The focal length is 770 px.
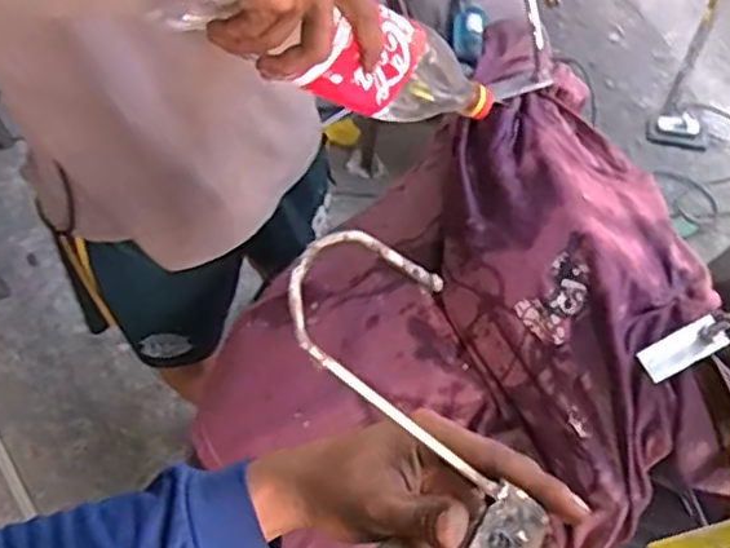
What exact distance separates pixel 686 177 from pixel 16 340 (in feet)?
5.789

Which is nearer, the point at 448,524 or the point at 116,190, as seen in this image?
the point at 448,524

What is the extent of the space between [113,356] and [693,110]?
67.79 inches

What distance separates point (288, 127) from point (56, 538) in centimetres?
63.5

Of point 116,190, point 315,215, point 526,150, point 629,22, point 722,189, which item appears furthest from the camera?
point 629,22

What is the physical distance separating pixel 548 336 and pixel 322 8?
321 millimetres

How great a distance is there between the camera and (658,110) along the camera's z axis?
223.4cm

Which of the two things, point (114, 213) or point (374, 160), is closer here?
point (114, 213)

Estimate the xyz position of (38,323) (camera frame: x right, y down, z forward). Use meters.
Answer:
(-0.755, 0.115, 1.833)

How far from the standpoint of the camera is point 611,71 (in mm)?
2327

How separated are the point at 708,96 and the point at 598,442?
1899 millimetres

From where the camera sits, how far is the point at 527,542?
0.345 meters

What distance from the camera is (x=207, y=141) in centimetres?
85.8

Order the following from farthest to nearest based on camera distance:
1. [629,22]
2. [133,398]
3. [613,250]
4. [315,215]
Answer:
[629,22] > [133,398] > [315,215] > [613,250]

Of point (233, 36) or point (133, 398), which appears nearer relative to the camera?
point (233, 36)

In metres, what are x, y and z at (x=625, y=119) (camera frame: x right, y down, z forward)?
(0.774, -0.458, 2.248)

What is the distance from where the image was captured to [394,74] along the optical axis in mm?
619

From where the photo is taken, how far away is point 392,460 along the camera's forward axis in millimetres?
397

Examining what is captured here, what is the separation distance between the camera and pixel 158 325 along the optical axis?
3.535 ft

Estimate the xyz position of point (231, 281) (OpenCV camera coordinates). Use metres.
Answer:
(-0.179, 0.010, 1.052)

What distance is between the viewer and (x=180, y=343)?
1113 millimetres

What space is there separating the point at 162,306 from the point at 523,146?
1.855 feet

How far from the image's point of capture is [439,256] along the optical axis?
76.3cm
